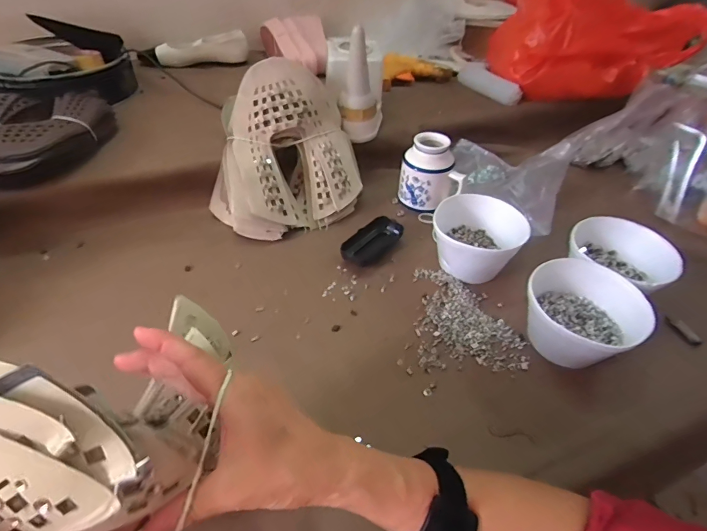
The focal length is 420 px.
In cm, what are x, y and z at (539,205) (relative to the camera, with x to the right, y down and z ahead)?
(31.9, -10.3, 71.4)

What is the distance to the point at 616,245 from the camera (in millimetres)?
599

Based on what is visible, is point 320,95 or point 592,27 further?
point 592,27

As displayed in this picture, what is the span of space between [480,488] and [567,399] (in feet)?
0.774

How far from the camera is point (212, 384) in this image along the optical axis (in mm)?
260

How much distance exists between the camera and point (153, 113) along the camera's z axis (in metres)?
0.779

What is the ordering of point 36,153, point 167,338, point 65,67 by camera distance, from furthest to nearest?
point 65,67 → point 36,153 → point 167,338

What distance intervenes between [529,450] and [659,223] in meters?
0.555

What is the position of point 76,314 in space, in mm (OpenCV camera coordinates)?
(-379, 67, 569)

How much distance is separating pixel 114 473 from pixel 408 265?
0.481 m

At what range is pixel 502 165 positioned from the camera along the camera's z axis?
2.682 ft

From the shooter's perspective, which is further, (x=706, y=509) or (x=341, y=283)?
(x=706, y=509)

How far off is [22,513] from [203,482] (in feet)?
0.280

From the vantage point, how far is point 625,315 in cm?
49.9

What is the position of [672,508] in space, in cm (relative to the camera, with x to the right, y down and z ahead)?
(78.5, 59.7, 102.4)

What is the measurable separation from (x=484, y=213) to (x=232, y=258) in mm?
385

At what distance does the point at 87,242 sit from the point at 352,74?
486 mm

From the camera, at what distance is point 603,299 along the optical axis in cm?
52.0

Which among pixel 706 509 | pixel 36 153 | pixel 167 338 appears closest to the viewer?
pixel 167 338

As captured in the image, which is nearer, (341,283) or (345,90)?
(341,283)

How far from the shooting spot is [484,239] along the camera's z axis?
2.103 ft

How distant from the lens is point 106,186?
0.650m

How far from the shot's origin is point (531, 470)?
16.62 inches
